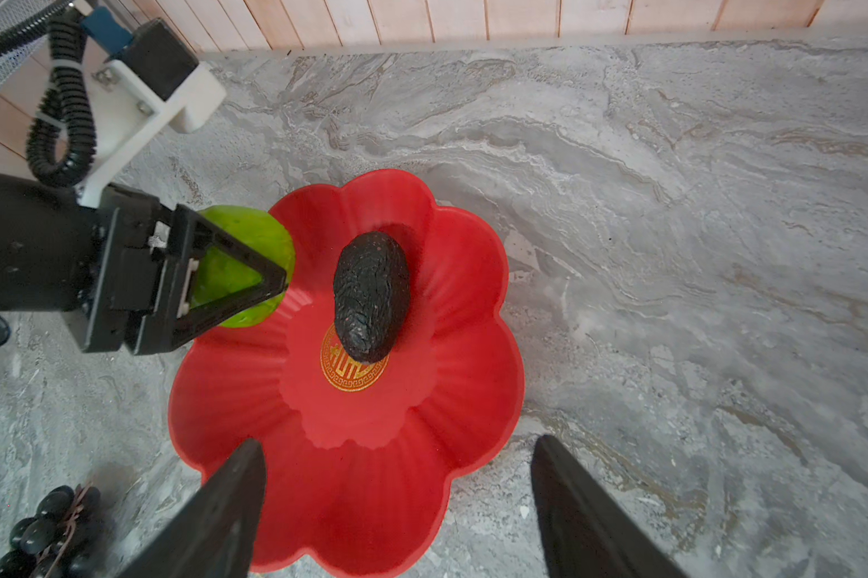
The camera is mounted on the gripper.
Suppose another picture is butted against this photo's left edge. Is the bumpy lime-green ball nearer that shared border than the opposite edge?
yes

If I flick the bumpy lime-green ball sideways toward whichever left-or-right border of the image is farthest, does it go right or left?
right

